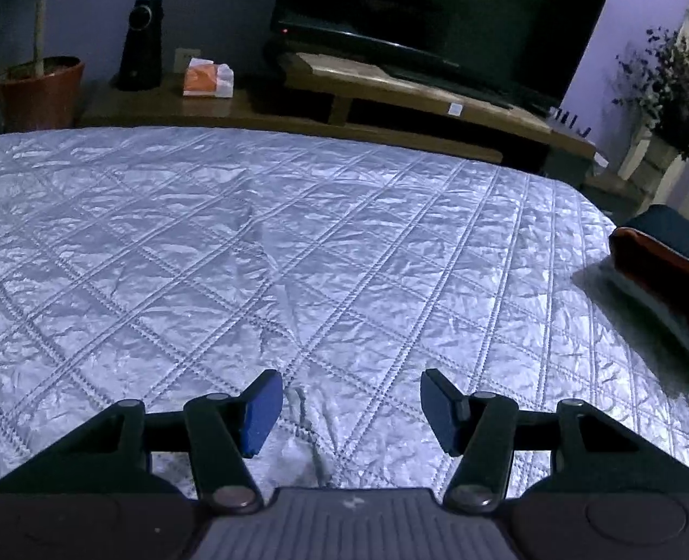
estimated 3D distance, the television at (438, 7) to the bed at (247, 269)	39.3 in.
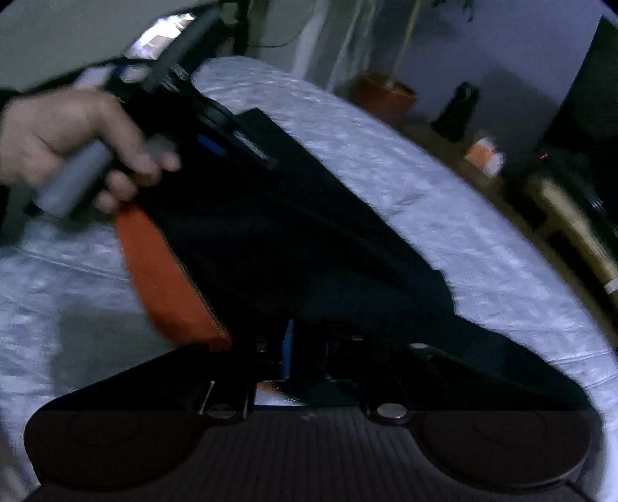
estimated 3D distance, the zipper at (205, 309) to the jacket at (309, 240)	4.3 in.
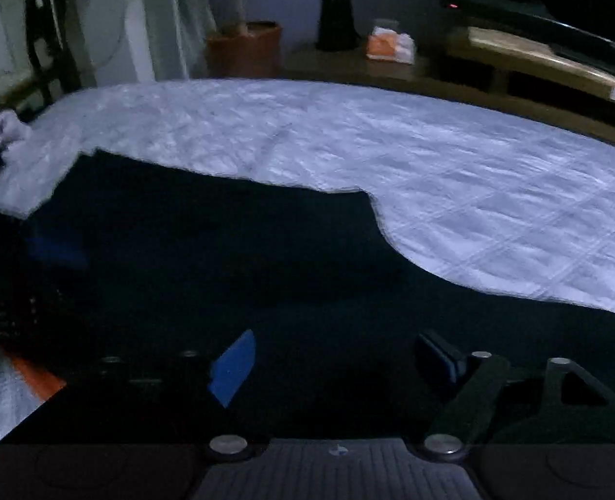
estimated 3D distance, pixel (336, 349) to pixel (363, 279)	2.1 in.
